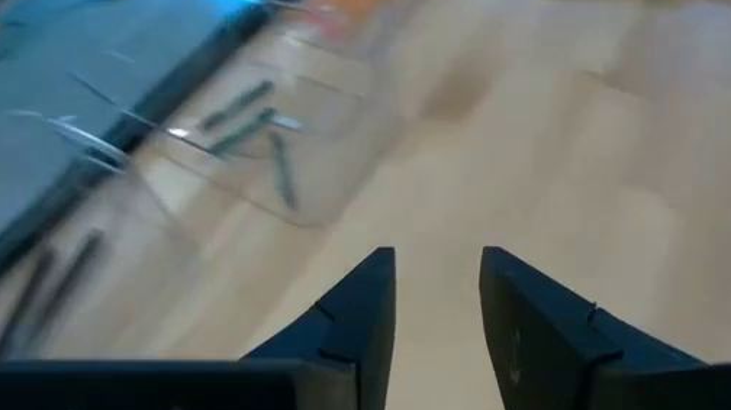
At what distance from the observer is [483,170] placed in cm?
39.2

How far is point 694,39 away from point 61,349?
61.3 cm

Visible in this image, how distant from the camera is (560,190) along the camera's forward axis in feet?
1.20

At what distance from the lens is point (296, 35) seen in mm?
546

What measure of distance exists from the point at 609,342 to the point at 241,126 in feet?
1.49

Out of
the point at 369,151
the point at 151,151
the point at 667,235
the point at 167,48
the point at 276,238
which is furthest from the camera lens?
the point at 167,48

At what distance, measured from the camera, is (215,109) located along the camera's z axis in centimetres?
50.0

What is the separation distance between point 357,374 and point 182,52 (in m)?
0.54

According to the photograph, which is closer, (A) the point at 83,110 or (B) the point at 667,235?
(B) the point at 667,235

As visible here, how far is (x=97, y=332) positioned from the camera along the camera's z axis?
1.240 ft

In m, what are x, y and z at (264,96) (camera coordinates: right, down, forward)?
(-0.105, -0.114, 0.497)

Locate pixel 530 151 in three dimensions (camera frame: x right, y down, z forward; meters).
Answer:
(0.141, -0.046, 0.393)

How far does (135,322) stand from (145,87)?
0.830ft

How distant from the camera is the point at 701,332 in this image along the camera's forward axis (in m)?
0.29

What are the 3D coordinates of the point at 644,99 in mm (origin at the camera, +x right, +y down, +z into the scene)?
(249, -94, 399)

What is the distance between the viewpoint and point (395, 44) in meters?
0.51

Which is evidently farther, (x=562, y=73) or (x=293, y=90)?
(x=293, y=90)

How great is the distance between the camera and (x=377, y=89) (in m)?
0.47

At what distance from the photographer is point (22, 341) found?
385 millimetres

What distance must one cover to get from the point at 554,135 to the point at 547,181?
51 millimetres

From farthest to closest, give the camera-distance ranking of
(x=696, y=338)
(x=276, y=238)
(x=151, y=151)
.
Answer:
(x=151, y=151)
(x=276, y=238)
(x=696, y=338)

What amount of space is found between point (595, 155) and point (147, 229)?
1.288 ft

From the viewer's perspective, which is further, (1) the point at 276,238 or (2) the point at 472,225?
(1) the point at 276,238
